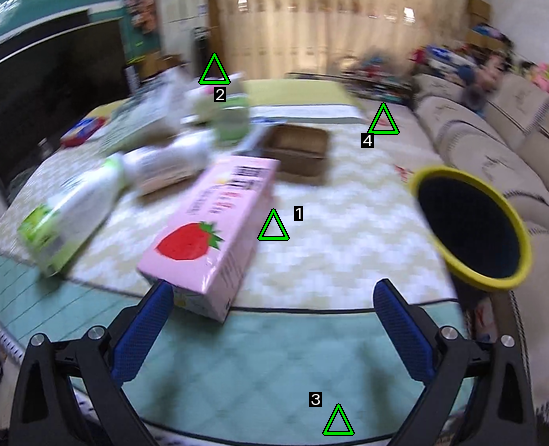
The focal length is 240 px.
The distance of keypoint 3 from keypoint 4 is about 78.5 inches.
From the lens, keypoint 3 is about 3.7 inches away.
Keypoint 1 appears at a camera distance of 7.5 inches.
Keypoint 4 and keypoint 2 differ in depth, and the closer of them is keypoint 4.
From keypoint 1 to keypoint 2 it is 106.9 inches.
